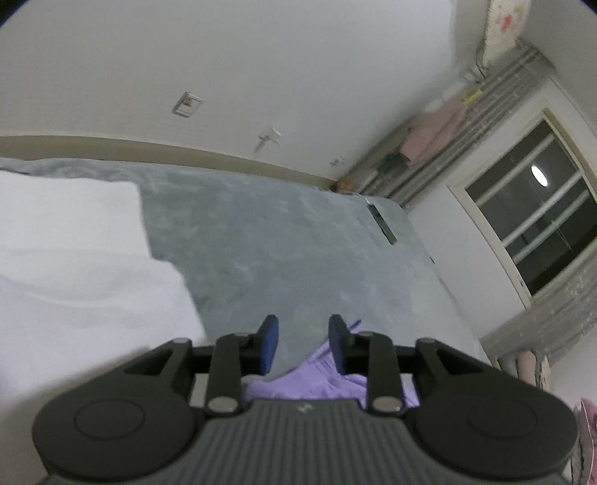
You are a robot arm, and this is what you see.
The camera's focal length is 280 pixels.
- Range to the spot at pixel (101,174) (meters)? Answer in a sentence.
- The picture puts the spot at pixel (101,174) at a depth of 0.196 meters.
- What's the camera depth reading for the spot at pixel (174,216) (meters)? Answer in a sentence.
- From the viewpoint of this photo, the spot at pixel (174,216) is 0.244 meters away.
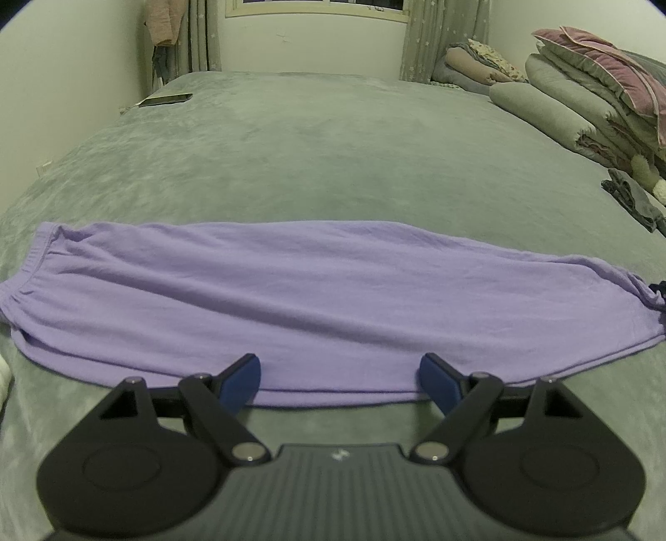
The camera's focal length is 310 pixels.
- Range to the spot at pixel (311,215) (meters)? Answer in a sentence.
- The picture puts the spot at pixel (311,215) at a depth of 0.272 meters.
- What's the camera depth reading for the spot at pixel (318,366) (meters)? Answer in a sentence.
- From the viewpoint of this photo, the spot at pixel (318,366) is 0.160 meters away.
